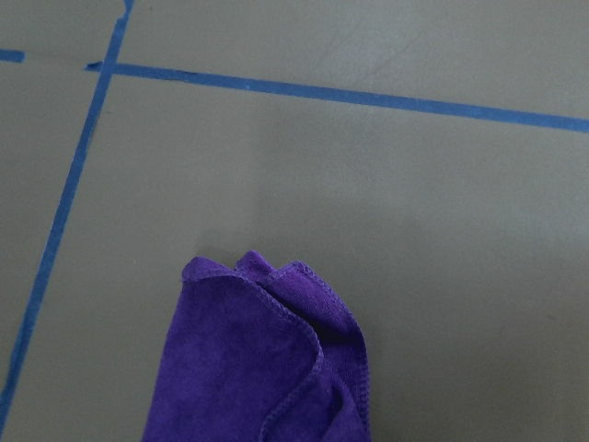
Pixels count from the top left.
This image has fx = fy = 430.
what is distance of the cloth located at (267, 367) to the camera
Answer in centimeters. 25.9 centimeters
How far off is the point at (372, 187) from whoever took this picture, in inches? 11.7 inches
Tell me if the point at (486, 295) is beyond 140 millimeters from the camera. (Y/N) Y
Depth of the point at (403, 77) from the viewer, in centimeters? 31.6 centimeters
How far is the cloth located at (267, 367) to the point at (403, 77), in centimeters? 22.6 centimeters
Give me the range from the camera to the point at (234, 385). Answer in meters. 0.259 meters
